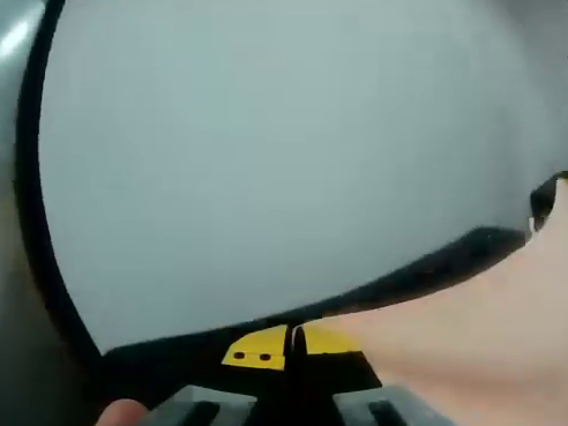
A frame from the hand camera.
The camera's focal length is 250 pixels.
### Check the photo: how much farther is the point at (271,81) than the point at (103,237) in centimetres? Digits only.
7.0

### Check the photo: how much farther is the point at (402,244) than the point at (163,294) in centimetres? Digits only.
14.2

### Check the photo: how much farther is the point at (372,187) than the point at (173,192) in centimetres? Digits only.
11.0

### Along the viewing direction, how far away is the pale wall at pixel (285,113) in centimetres? Digits only.
47.2

### The point at (167,98) is how far from the camera in centimetres? Digits only.
40.6

